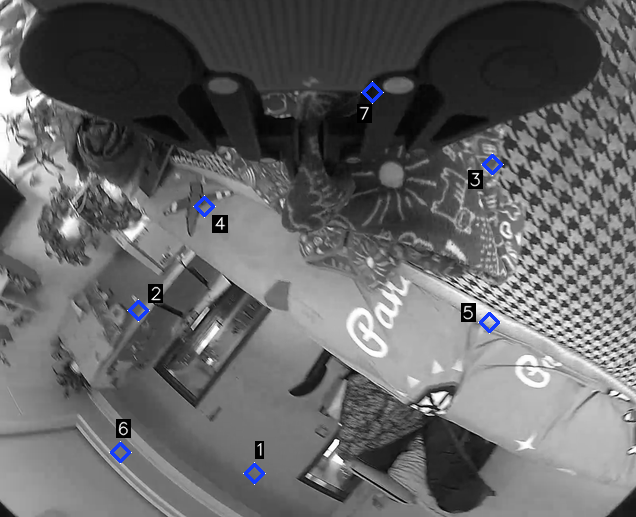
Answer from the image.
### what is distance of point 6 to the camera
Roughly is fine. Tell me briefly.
1.8 m or so.

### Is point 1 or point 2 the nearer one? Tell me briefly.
Should be point 2.

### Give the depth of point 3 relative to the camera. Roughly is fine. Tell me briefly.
Roughly 0.2 m.

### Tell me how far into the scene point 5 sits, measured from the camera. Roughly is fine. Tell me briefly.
About 0.4 m from the camera.

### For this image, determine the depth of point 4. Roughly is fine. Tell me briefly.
The camera is 0.6 m from point 4.

